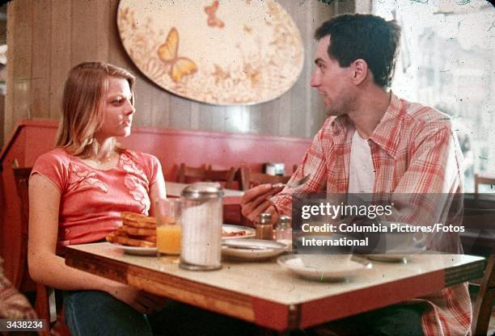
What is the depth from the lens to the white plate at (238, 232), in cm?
130.2
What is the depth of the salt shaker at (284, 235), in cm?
121.6
